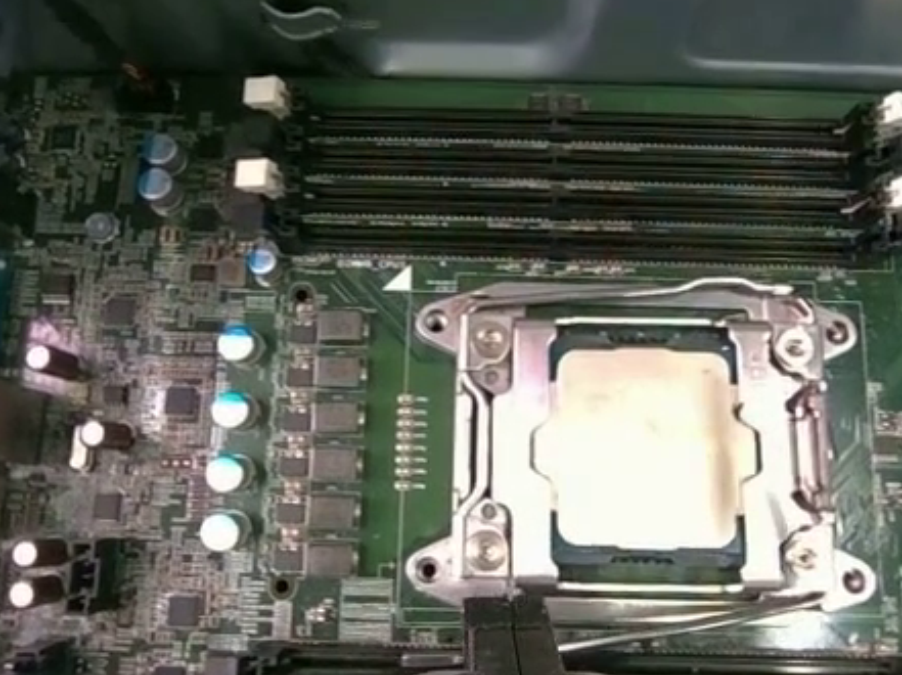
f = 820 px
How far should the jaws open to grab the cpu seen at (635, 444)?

~4.9 centimeters

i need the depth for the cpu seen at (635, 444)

~17.7 centimeters

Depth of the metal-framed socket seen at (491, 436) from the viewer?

~18.0 centimeters

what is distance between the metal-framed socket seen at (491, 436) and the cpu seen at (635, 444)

~3.1 centimeters

